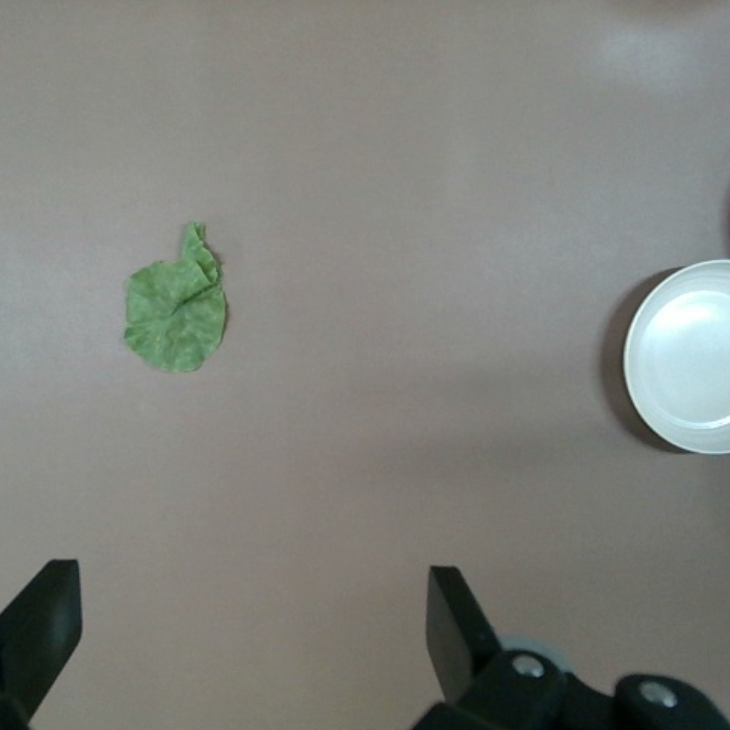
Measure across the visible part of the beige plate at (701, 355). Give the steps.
Physical size ~ 19.3 cm
Edges: (698, 263), (698, 452)
Apparent size = 452 - 263 = 189 px
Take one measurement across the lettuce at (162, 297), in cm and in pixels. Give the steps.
Physical size ~ 9.8 cm
Edges: (126, 297), (224, 297)
Apparent size = 224 - 126 = 98 px
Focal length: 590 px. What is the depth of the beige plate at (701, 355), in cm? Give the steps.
Depth = focal length * physical size / apparent size = 590 * 19.3 / 189 = 60.2 cm
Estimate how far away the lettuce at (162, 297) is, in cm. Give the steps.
Depth = focal length * physical size / apparent size = 590 * 9.8 / 98 = 59.0 cm
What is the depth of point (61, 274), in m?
0.600
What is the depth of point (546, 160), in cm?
60.2
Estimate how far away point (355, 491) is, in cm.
62.1
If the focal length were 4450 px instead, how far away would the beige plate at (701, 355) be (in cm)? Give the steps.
Depth = focal length * physical size / apparent size = 4450 * 19.3 / 189 = 454.4 cm
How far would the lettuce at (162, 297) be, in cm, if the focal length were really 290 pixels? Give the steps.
Depth = focal length * physical size / apparent size = 290 * 9.8 / 98 = 29.0 cm
